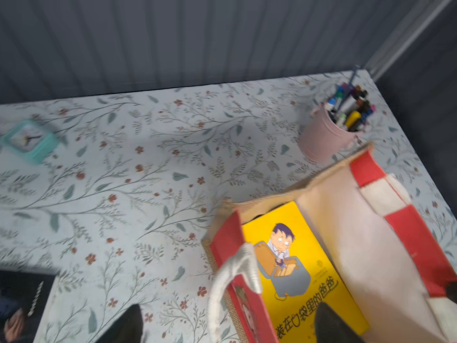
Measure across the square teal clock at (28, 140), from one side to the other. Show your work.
True span ≈ 6.4 cm
Edges: (20, 156), (38, 124)
Apparent span = √((38 − 20)² + (156 − 124)²) = 37 px
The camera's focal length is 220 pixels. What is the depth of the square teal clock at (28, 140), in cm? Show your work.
Distance = focal length × true span ÷ apparent span = 220 × 6.4 ÷ 37 = 38.1 cm
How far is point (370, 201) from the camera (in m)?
0.263
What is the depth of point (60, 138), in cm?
42.7
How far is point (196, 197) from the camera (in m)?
0.439
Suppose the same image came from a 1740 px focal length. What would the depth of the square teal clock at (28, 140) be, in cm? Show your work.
Distance = focal length × true span ÷ apparent span = 1740 × 6.4 ÷ 37 = 301.0 cm
